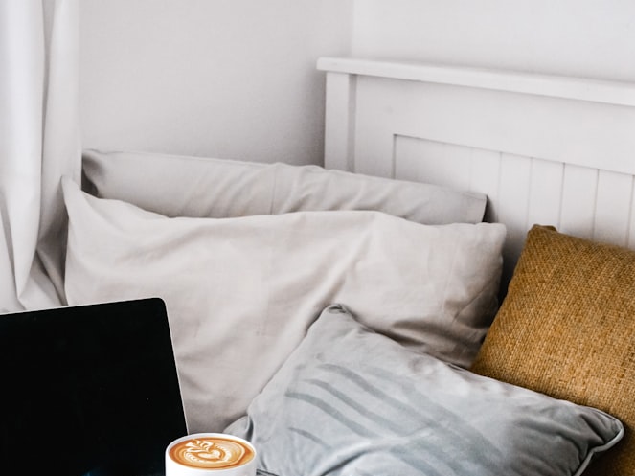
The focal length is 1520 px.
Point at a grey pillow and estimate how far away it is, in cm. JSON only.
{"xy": [262, 190], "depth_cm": 218.4}
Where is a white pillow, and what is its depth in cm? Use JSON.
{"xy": [281, 285], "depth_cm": 202.8}
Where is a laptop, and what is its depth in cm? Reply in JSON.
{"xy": [47, 453], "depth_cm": 186.1}
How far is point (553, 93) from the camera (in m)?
2.021
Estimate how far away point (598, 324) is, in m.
1.797
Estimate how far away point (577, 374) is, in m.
1.793
